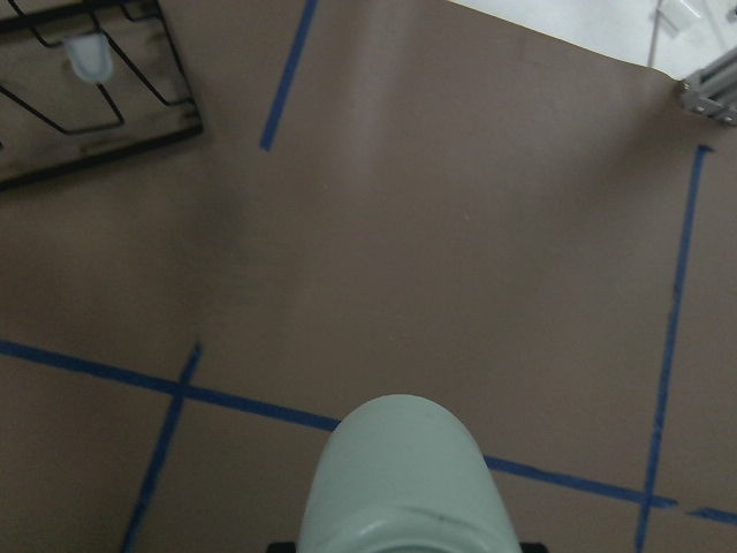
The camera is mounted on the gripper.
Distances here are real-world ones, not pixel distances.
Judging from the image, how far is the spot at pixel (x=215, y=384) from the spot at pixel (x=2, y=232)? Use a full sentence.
The segment joining the spot at pixel (x=215, y=384) and the spot at pixel (x=2, y=232) has a length of 19.5 cm.

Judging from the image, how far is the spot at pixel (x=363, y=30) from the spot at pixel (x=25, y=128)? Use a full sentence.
The segment joining the spot at pixel (x=363, y=30) and the spot at pixel (x=25, y=128) has a length of 29.0 cm.

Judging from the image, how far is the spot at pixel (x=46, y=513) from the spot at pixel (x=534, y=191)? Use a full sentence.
The segment joining the spot at pixel (x=46, y=513) and the spot at pixel (x=534, y=191) has a length of 46.5 cm.

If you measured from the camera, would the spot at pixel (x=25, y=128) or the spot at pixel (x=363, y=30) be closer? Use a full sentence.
Of the spot at pixel (x=363, y=30) and the spot at pixel (x=25, y=128), the one nearer the lens is the spot at pixel (x=25, y=128).

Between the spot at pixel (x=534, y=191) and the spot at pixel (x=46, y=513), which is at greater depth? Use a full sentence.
Between the spot at pixel (x=534, y=191) and the spot at pixel (x=46, y=513), the one lying at greater depth is the spot at pixel (x=534, y=191).

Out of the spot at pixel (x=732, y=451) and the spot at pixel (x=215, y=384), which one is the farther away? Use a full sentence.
Given the spot at pixel (x=732, y=451) and the spot at pixel (x=215, y=384), the farther one from the lens is the spot at pixel (x=732, y=451).

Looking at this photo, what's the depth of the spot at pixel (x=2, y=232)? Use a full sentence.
The spot at pixel (x=2, y=232) sits 40.0 cm from the camera.

